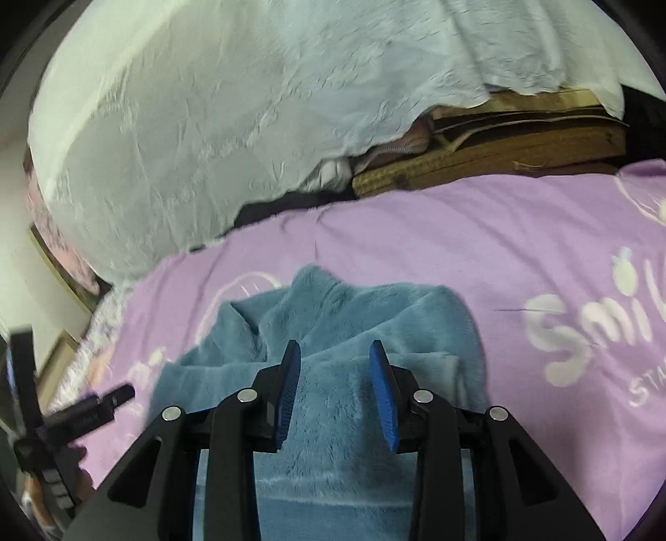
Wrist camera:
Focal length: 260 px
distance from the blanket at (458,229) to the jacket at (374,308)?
4.4 in.
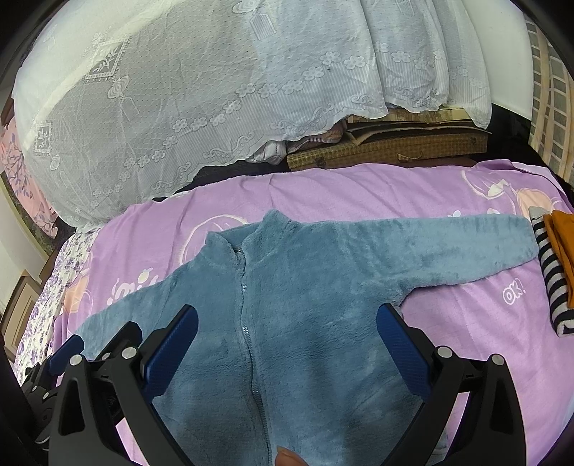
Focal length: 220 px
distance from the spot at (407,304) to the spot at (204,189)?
21.3 in.
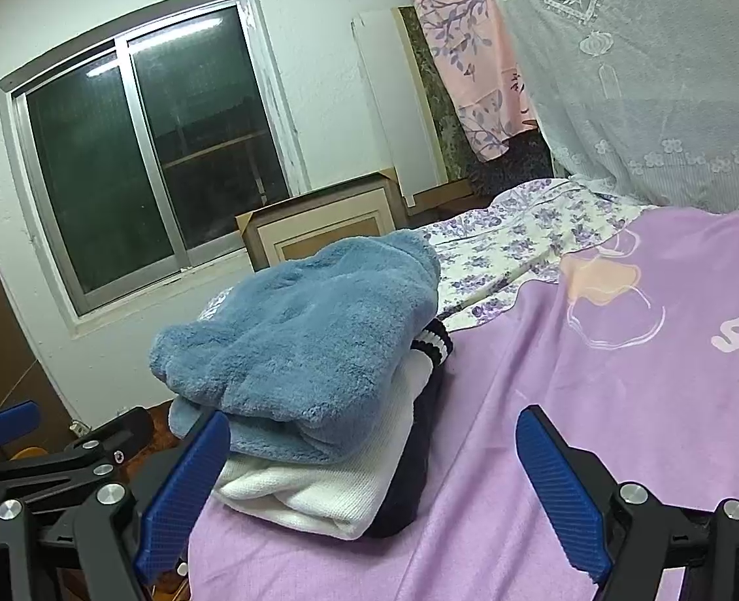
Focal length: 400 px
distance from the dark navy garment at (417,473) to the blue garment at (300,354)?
6.4 in.
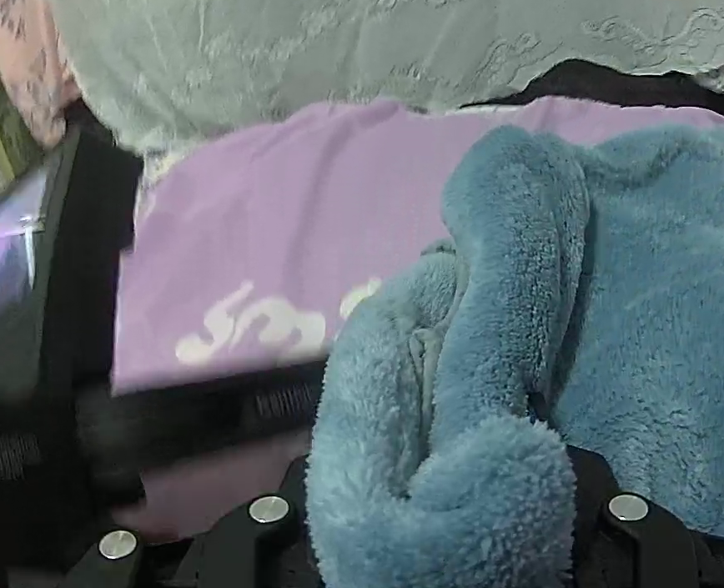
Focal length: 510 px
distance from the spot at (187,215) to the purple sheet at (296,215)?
7.2 in.
